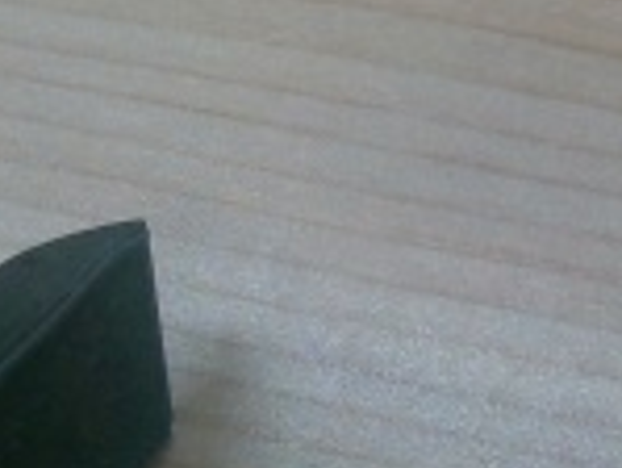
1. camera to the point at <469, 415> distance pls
0.095 m
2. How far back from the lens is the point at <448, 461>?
0.094 m
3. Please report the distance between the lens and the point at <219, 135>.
0.116 m
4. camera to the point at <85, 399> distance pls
0.076 m
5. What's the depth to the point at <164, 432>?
0.099 m
